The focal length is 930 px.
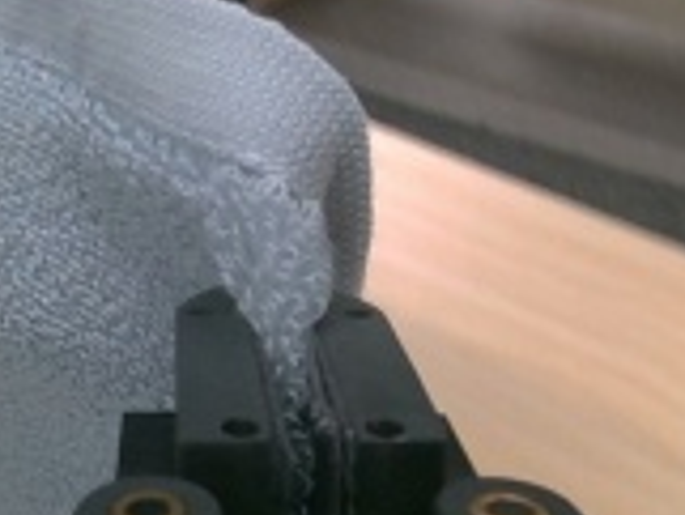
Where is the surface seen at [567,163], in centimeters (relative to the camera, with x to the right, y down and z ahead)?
(35.4, -14.8, 158.2)

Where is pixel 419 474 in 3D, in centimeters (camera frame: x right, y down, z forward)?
(0.6, 1.8, 7.9)

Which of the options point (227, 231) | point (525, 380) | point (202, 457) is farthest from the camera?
point (525, 380)

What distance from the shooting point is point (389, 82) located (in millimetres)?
1772

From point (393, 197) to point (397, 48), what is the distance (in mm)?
1449

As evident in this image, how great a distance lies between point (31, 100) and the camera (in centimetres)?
15.8

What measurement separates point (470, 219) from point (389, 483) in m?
0.371

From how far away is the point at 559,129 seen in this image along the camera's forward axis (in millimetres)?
1649

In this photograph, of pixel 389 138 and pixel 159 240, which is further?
pixel 389 138

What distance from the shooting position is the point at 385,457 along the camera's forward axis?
0.258ft

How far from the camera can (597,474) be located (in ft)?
1.104

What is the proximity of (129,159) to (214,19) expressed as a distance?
2.5 centimetres

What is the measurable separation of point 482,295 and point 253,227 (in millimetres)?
289

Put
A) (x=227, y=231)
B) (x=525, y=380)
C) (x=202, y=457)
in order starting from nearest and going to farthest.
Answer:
(x=202, y=457), (x=227, y=231), (x=525, y=380)

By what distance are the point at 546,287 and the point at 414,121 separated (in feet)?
4.237

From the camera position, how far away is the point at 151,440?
0.083 metres

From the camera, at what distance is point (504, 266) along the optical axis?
16.56 inches

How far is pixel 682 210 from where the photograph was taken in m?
1.495

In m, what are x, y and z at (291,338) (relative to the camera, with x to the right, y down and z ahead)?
(-0.006, 0.010, 0.112)

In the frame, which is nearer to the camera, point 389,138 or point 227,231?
point 227,231

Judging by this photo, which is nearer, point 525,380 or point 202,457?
point 202,457

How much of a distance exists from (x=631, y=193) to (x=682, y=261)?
44.93 inches

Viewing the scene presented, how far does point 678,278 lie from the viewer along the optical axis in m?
0.417
